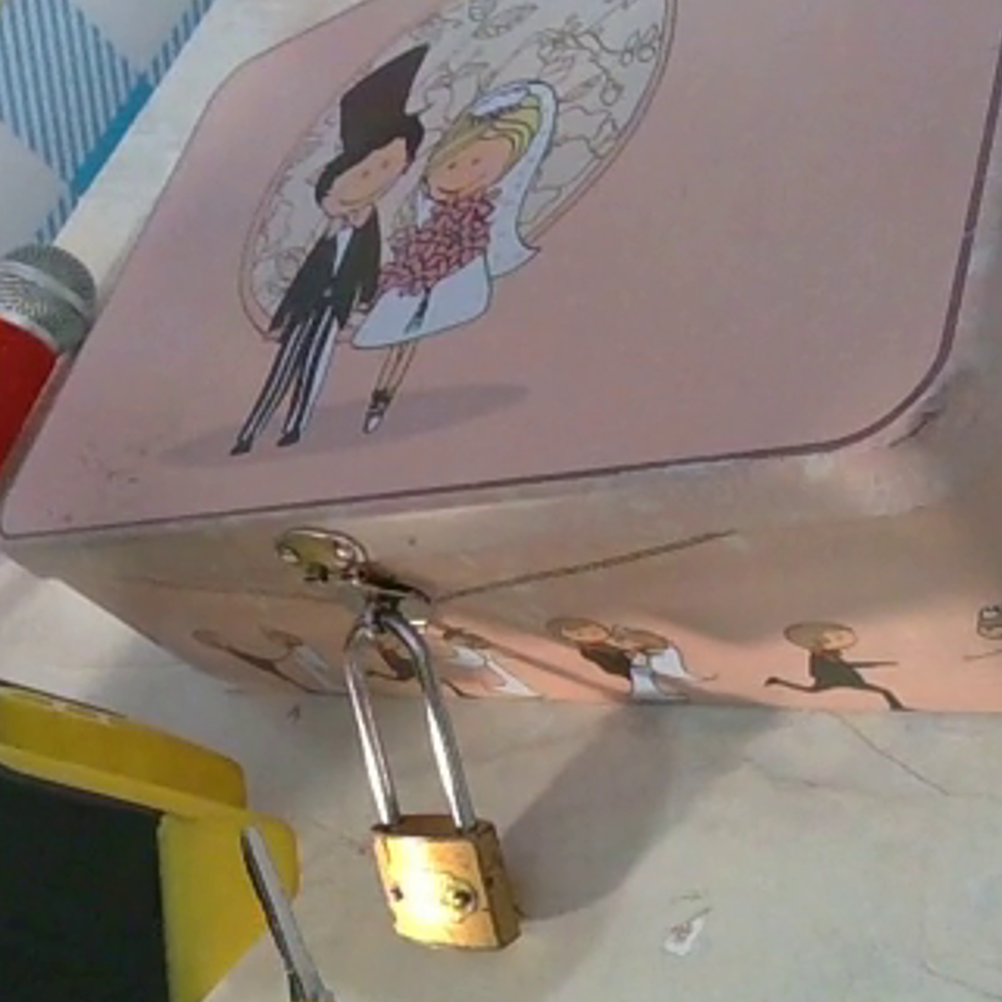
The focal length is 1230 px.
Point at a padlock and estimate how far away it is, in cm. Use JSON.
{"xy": [447, 884], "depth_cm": 25.5}
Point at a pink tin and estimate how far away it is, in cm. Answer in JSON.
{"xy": [669, 276], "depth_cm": 20.4}
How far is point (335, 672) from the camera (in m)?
0.314
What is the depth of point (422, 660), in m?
0.254
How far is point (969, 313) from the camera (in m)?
0.162
